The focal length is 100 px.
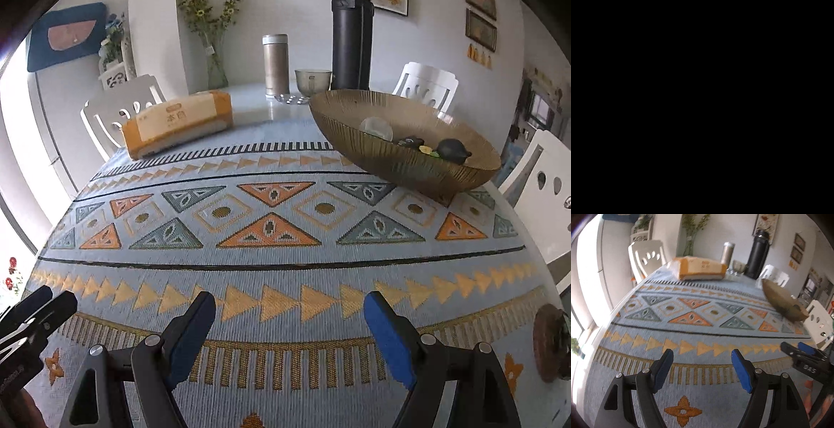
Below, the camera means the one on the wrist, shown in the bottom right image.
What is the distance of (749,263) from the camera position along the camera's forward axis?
0.536 meters

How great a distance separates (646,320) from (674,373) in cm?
11.5

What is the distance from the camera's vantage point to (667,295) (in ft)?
0.801

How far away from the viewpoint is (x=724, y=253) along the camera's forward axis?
51.9 centimetres

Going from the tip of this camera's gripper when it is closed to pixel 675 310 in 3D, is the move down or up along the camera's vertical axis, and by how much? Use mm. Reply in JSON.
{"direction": "up", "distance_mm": 64}

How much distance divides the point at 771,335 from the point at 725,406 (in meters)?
0.196

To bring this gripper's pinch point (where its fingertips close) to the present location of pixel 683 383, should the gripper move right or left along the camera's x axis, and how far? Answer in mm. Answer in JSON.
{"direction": "left", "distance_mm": 23}

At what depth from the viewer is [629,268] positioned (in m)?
0.741

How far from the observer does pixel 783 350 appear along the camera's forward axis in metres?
0.137

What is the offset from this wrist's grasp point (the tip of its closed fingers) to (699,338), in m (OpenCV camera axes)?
(-0.003, -0.010, 0.038)

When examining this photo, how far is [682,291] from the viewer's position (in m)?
0.270

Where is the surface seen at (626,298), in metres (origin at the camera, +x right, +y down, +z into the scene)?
(-0.200, -0.068, 0.211)

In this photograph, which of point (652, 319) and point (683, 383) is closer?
point (683, 383)

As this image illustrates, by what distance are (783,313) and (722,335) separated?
27.3cm

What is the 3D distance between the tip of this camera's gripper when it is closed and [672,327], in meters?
0.073

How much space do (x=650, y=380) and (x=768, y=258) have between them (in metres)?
1.366

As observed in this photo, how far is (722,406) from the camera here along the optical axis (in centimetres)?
9.5

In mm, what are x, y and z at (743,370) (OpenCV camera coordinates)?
(38, 41, 77)

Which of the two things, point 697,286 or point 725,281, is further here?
point 725,281

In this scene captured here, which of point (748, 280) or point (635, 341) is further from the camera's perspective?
point (748, 280)

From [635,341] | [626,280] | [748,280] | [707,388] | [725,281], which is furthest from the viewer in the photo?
[626,280]

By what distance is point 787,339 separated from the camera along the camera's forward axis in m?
0.205

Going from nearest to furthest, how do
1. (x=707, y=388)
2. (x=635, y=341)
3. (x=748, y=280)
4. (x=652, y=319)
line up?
(x=707, y=388)
(x=635, y=341)
(x=652, y=319)
(x=748, y=280)

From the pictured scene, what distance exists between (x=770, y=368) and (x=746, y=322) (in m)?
0.119

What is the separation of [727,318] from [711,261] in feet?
0.774

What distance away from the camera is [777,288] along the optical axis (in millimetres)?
389

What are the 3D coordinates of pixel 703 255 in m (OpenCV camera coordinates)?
(0.027, -0.674, 0.838)
